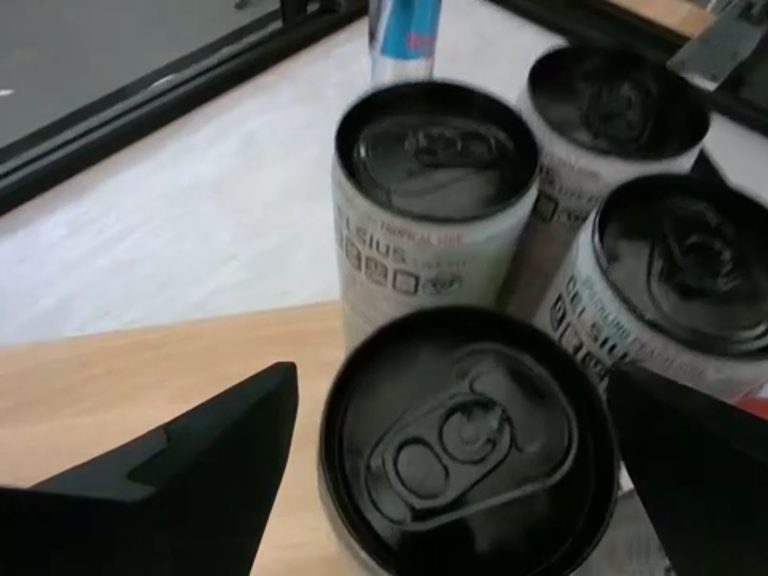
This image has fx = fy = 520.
1. If someone denied that the black-topped can @ 469,463 is farther from the camera than the neighbour can @ 437,151, would they be right or wrong?
A. wrong B. right
B. right
2. With focus locked on the blue-tabbed can @ 416,31, does the neighbour can @ 437,151 sit behind the focus or in front of the focus?
A. behind the focus B. in front of the focus
B. in front of the focus
